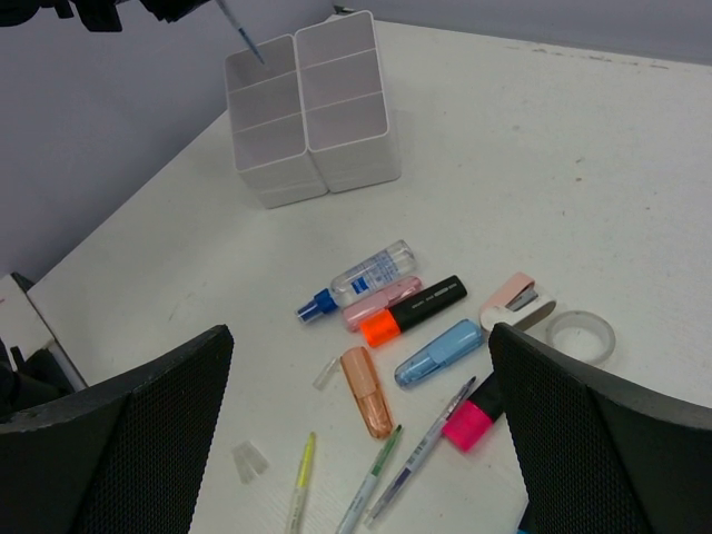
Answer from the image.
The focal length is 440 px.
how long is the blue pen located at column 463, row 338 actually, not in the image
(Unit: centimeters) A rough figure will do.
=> Estimated 9 cm.
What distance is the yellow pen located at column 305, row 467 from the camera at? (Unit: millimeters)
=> Its depth is about 369 mm.
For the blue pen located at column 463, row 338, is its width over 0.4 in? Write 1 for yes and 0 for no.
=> 1
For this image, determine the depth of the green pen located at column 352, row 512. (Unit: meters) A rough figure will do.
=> Maybe 0.34 m.
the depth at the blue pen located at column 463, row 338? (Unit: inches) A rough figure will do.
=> Its depth is about 15 in.
